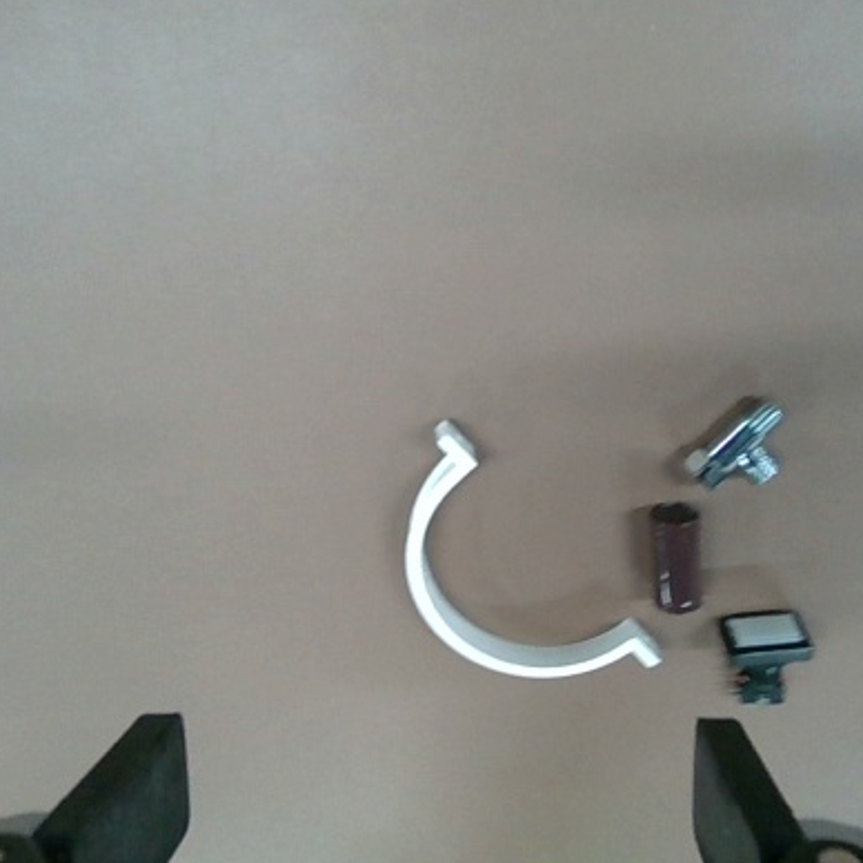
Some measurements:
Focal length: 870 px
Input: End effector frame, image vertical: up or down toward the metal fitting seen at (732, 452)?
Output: Up.
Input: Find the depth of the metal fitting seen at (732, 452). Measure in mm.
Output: 490 millimetres.
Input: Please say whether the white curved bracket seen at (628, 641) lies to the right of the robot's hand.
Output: Yes.
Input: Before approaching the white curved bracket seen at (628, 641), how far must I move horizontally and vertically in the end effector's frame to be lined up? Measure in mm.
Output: Right by 93 millimetres and down by 94 millimetres.
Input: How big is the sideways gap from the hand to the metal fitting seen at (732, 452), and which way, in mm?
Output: Right by 145 millimetres.
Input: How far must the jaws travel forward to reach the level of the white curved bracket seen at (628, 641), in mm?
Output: 363 millimetres.
